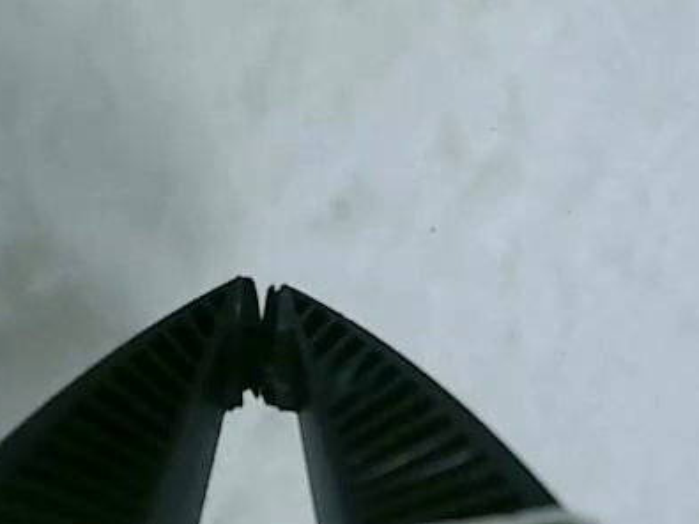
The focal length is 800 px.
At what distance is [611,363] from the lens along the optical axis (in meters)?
0.214

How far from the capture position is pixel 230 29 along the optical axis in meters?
0.162

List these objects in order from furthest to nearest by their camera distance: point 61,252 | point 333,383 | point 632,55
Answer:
point 632,55, point 61,252, point 333,383

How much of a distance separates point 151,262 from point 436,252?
6.6 cm

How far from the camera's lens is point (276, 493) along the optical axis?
17.4 centimetres

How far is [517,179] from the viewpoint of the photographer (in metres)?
0.195

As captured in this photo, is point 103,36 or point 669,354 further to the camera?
point 669,354

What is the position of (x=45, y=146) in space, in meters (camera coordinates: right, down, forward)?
(-0.058, -0.022, 0.148)

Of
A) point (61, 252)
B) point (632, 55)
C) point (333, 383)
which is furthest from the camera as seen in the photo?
point (632, 55)

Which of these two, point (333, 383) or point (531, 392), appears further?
point (531, 392)

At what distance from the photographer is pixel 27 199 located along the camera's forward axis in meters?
0.147

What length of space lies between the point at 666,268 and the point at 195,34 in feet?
0.458

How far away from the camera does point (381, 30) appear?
0.176m

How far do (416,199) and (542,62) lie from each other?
0.161ft

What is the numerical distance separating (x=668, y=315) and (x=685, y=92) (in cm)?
6.1

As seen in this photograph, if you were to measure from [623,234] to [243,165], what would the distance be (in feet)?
0.346

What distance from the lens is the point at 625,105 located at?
0.209 m

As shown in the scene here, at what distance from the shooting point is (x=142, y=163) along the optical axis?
0.511 ft

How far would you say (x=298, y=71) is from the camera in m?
0.168

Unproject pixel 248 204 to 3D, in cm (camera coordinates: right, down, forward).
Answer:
(-2.1, -1.2, 16.6)

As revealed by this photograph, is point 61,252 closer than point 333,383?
No

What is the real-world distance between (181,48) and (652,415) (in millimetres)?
156

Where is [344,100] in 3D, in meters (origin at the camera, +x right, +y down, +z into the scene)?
(-0.001, -0.036, 0.173)
